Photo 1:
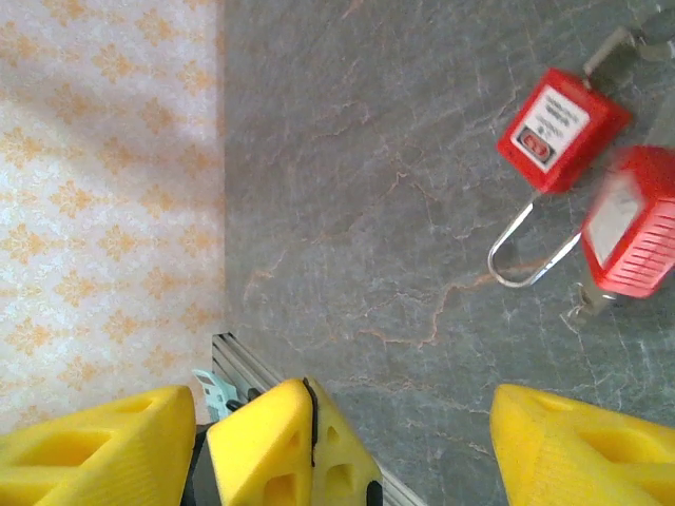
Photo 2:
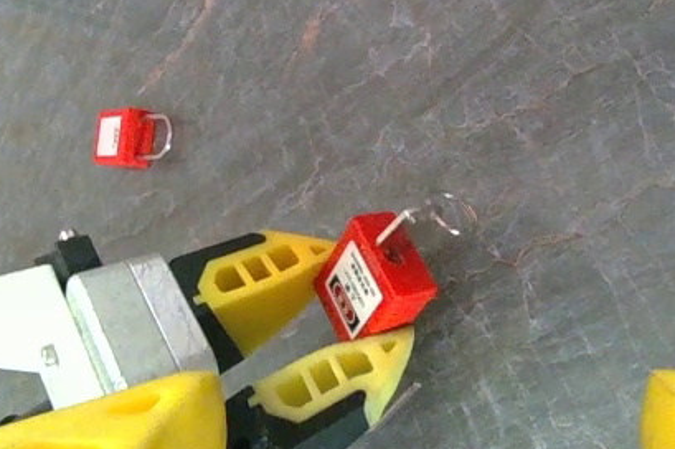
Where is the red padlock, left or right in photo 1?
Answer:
right
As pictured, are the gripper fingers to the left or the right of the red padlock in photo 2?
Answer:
right
